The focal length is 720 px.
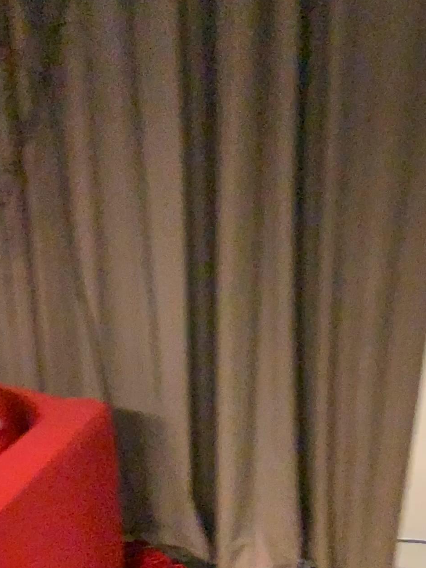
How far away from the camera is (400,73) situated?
1436 mm

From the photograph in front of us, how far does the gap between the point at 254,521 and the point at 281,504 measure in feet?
0.28

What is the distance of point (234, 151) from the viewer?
5.11 ft

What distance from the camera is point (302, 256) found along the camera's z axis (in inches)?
66.2

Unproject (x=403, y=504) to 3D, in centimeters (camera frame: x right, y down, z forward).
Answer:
(61, 70, 230)

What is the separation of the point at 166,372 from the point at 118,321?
18 cm

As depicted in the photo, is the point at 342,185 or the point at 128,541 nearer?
the point at 342,185

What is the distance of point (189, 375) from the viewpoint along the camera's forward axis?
188cm

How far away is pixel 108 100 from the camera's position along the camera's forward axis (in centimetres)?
166

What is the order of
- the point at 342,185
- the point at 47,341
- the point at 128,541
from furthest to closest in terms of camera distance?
the point at 128,541 → the point at 47,341 → the point at 342,185

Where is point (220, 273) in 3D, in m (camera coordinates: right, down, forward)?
(0.02, -0.02, 1.64)

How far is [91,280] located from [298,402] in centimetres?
61

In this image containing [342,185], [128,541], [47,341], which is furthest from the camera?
[128,541]

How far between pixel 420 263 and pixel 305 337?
341 mm

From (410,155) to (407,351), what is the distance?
0.43 meters

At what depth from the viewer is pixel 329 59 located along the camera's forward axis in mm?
1467

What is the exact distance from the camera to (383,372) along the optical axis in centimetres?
165

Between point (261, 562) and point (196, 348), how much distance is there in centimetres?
61

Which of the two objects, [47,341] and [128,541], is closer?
[47,341]

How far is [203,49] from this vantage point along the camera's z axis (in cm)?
162

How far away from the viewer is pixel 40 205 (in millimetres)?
1764

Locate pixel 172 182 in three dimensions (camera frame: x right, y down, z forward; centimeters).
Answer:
(-9, -23, 166)
